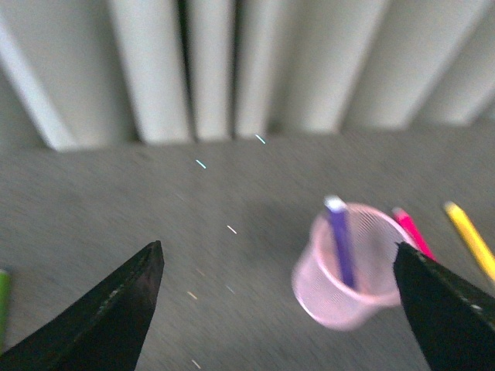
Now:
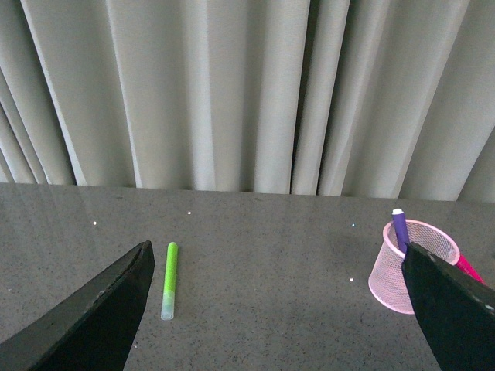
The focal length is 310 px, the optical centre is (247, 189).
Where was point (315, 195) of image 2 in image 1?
[228, 137]
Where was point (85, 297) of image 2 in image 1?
on the gripper
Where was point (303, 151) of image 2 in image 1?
[200, 79]
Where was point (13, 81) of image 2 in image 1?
out of view
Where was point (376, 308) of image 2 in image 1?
[303, 325]
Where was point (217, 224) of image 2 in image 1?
[79, 213]
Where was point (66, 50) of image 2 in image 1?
out of view
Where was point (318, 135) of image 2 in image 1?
[218, 54]
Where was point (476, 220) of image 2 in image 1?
[426, 153]
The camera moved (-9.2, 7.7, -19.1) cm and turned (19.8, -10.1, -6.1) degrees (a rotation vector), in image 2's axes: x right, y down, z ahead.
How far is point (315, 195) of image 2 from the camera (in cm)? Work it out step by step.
Match in image 1: (228, 137)
Lens distortion: small
Corrected for the turn = (228, 137) rotated by (-19.8, 10.1, 6.1) degrees = (283, 247)
Disparity in y = 247 − 195 = 52 px
Pixels from centre = 247 − 189 = 58 px
Depth = (focal length × move down − pixels from centre × move ahead) / disparity = (310 × 7.7 − 58 × (-19.1)) / 52 = (2387 − (-1107.8)) / 52 = 3494.8 / 52 = 67.2 cm
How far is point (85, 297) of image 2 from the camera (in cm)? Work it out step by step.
Match in image 1: it moves with the camera, so can't triangulate
Depth by eye ≈ 7.2 cm
